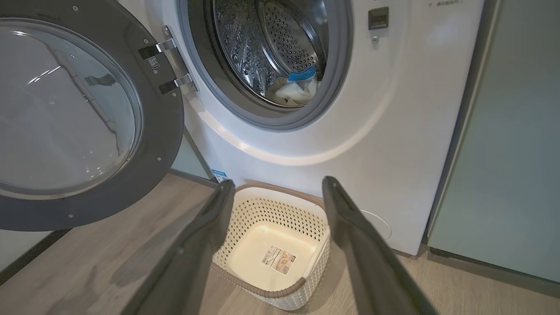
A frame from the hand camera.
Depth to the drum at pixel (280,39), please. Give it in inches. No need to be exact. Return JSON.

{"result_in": 25}

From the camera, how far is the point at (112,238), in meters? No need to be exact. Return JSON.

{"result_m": 0.78}

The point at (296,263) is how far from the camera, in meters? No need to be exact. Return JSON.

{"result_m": 0.52}

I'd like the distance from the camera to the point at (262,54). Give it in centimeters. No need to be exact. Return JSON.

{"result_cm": 65}

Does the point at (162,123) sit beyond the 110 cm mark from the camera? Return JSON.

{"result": false}

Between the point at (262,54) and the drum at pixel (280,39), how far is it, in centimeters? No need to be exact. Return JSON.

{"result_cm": 7}

